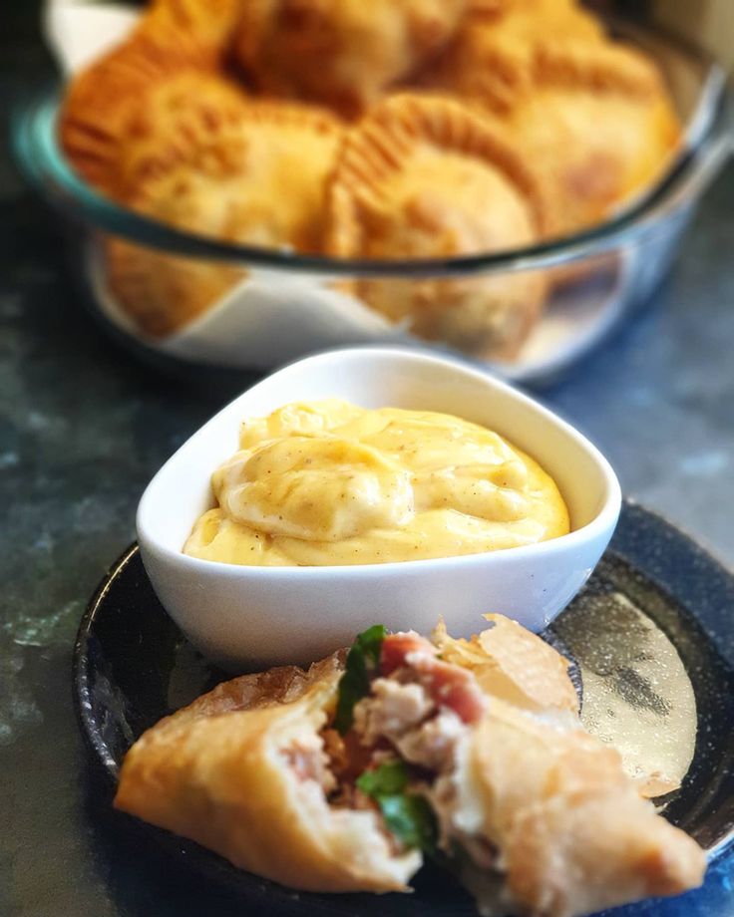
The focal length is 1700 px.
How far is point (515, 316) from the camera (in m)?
0.499
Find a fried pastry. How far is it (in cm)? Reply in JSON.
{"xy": [440, 216], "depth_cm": 49.3}
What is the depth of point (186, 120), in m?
0.518
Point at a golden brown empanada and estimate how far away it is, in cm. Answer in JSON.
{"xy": [410, 778], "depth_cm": 30.8}
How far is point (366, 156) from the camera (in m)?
0.503
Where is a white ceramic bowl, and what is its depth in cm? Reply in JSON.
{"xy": [369, 591], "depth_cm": 33.8}
